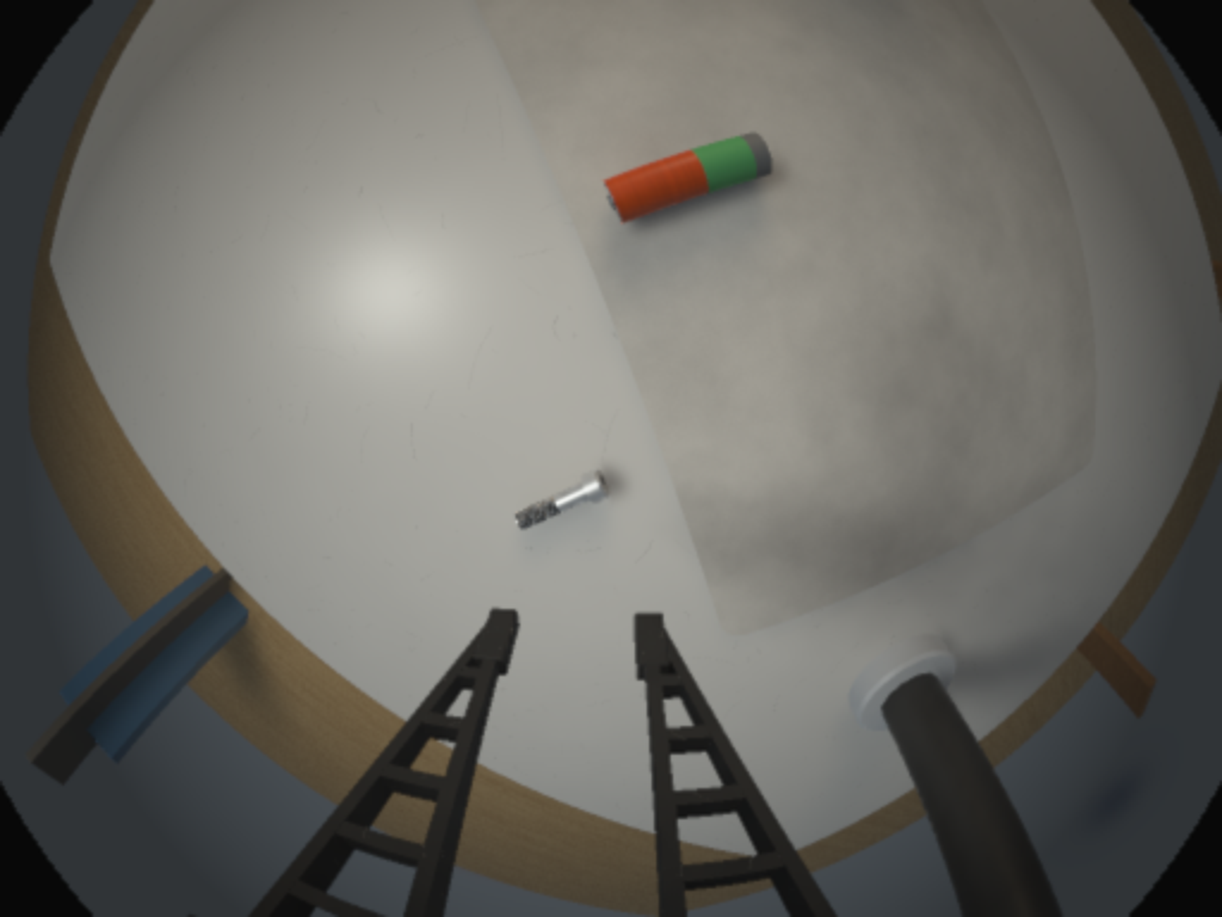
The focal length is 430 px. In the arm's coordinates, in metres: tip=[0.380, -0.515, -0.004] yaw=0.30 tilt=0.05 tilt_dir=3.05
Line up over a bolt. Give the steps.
Bolt: pixel (566, 500)
Going straight down, the gripper lands at: (598, 500)
Offset right in the image ≈ -0.016 m
Offset up in the image ≈ 0.000 m
Image right, in the arm's axes = (cos(yaw), sin(yaw)) = (cos(0.30), sin(0.30)) = (0.955, 0.296)
Image up, in the arm's axes = (-sin(yaw), cos(yaw)) = (-0.296, 0.955)
Move = offset right × image right + offset up × image up = -0.016 × (0.955, 0.296) + 0.000 × (-0.296, 0.955) = (-0.015, -0.005) m
Target = tip + move = (0.380, -0.515) + (-0.015, -0.005) = (0.365, -0.520) m
Length of the move = √((-0.015)² + (-0.005)²) = 0.016 m
Lined up to begin with (within 0.02 m)? 0.016 < 0.02, so yes
